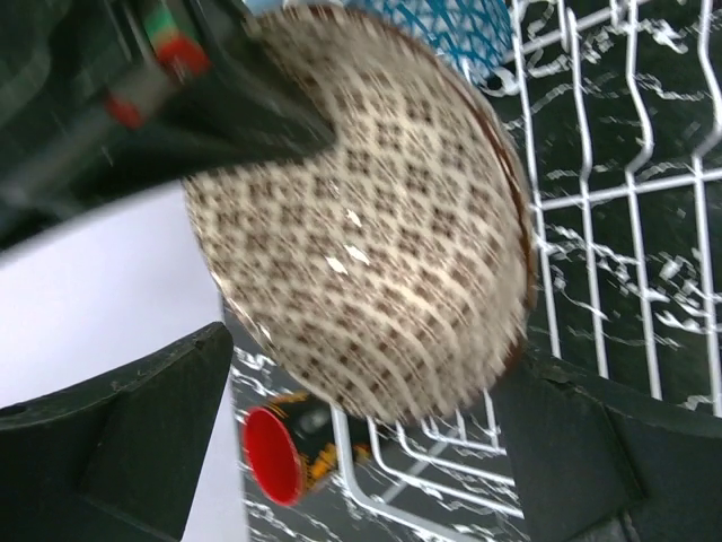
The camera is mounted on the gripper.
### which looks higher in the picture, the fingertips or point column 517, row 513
the fingertips

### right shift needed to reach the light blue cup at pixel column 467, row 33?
yes

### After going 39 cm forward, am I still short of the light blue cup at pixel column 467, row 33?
no

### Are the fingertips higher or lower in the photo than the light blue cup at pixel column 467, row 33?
lower

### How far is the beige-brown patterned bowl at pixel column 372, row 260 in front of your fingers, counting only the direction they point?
31 mm

